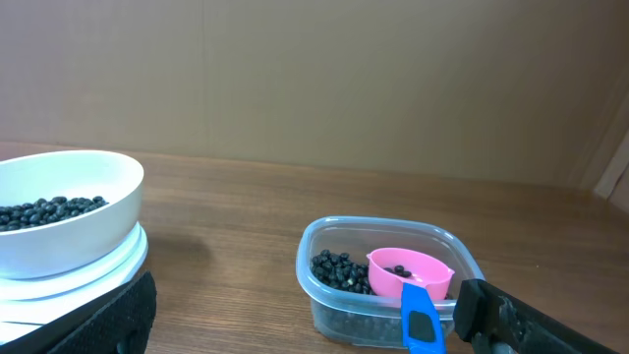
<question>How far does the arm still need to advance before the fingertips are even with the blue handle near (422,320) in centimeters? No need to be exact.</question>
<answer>8</answer>
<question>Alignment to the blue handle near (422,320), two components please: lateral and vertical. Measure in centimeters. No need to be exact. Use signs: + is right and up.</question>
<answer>(7, -10)</answer>
